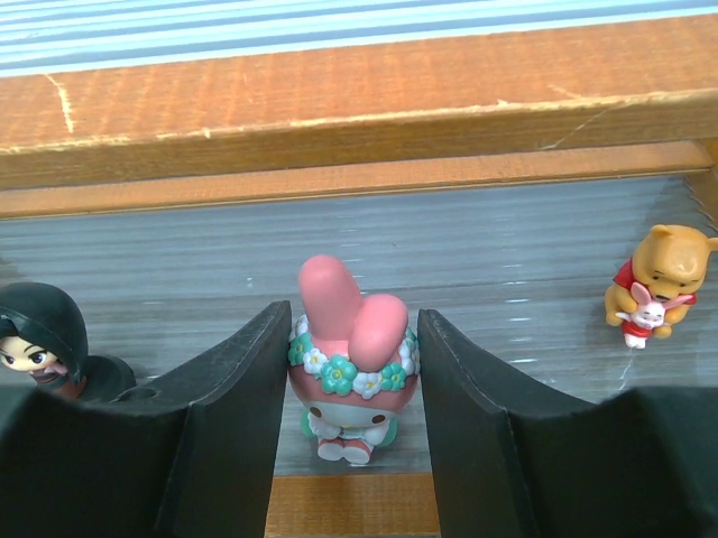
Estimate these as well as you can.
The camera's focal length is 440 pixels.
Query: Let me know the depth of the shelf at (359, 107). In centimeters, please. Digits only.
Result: 6.5
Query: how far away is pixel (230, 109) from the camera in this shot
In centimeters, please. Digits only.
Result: 6.7
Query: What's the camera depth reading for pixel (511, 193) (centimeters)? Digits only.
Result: 24.9
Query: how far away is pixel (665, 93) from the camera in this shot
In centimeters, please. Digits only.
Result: 6.1
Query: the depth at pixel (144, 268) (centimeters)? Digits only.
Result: 24.7
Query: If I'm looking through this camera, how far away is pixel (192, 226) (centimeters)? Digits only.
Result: 26.0
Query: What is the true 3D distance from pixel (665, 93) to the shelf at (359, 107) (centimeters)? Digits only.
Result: 4.3
